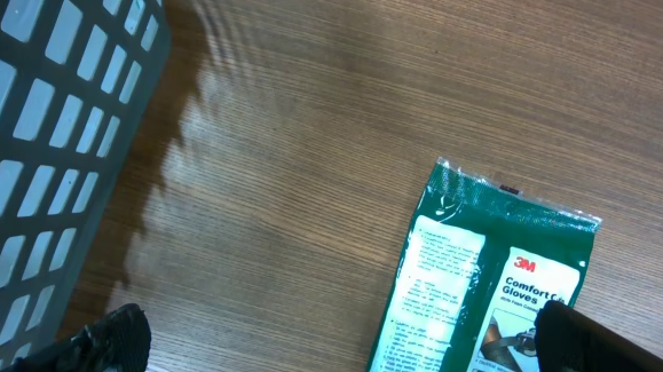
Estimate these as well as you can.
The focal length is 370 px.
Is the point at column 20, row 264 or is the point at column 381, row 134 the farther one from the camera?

the point at column 381, row 134

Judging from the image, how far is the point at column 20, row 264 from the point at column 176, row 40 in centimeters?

18.6 centimeters

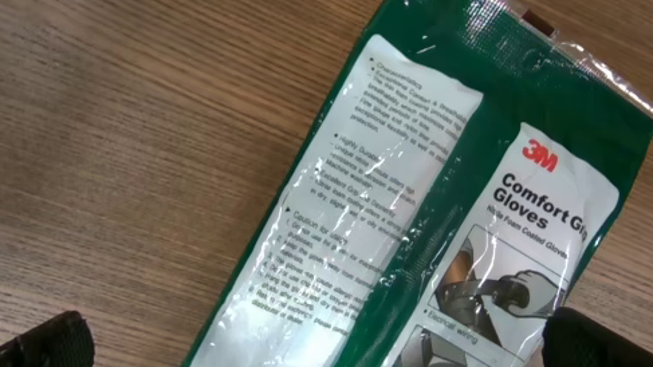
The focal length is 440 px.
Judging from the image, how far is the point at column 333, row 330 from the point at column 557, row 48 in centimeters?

15.2 centimeters

